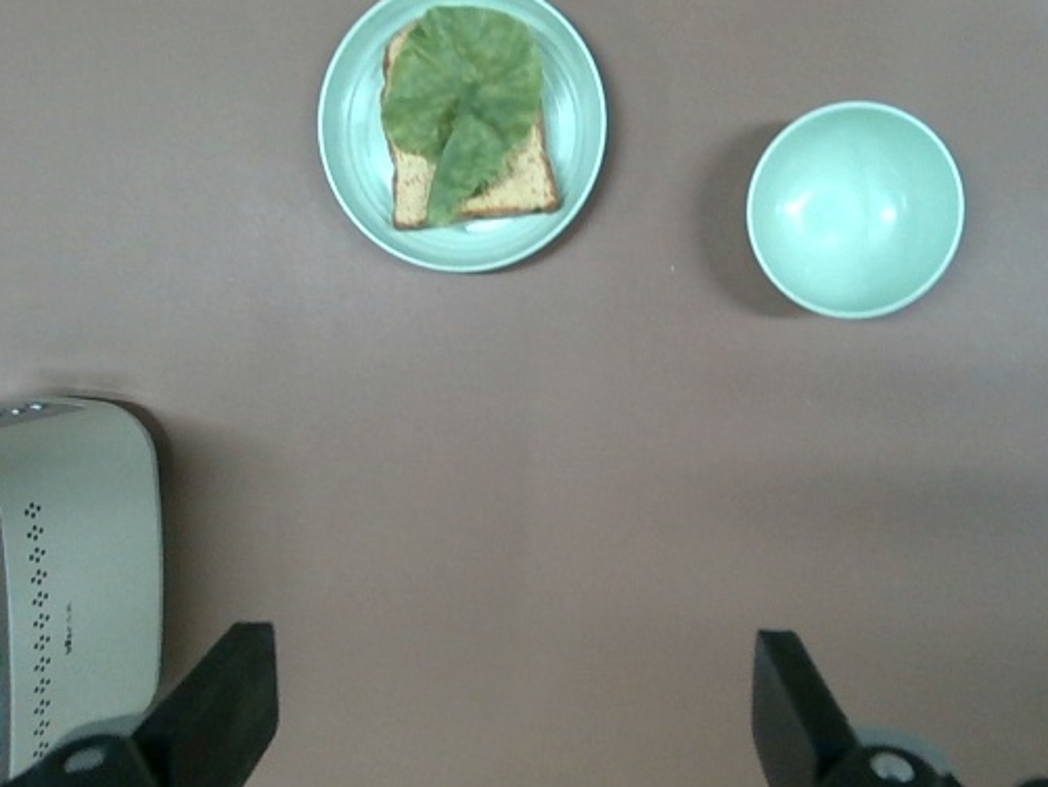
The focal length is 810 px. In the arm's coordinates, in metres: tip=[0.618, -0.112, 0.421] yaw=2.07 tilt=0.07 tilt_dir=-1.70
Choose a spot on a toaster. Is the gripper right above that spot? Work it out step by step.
Toaster: pixel (24, 578)
Spot straight below the gripper: (590, 426)
Gap right in the image ~ -0.319 m
Gap up in the image ~ -0.065 m
Image right, in the arm's axes = (cos(yaw), sin(yaw)) = (cos(2.07), sin(2.07)) = (-0.479, 0.878)
Image up, in the arm's axes = (-sin(yaw), cos(yaw)) = (-0.878, -0.479)
Move = gap right * image right + gap up * image up = -0.319 * (-0.479, 0.878) + (-0.065) * (-0.878, -0.479) = (0.210, -0.249) m
Goal = tip + move = (0.618, -0.112) + (0.210, -0.249) = (0.828, -0.361) m
Distance to move = sqrt(0.210**2 + (-0.249)**2) = 0.326 m
Lined up (within 0.02 m)? 0.326 >= 0.02, so no
